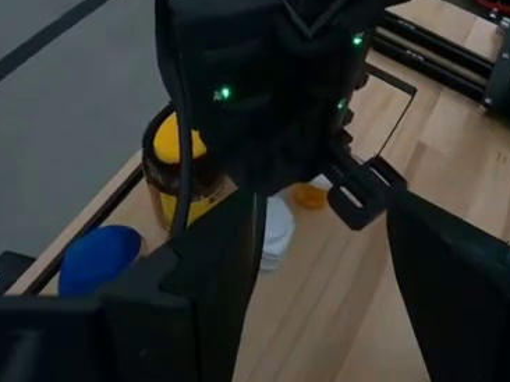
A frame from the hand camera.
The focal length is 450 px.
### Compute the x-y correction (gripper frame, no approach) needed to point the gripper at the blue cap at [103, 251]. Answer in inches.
Left by 5.8 in, down by 5.6 in.

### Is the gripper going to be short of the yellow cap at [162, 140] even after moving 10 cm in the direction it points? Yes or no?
Yes.

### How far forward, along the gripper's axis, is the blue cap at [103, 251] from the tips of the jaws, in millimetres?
189 mm.

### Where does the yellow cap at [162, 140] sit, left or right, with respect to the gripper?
Left.

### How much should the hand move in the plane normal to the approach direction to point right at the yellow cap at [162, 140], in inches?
Left by 4.3 in, down by 2.7 in.

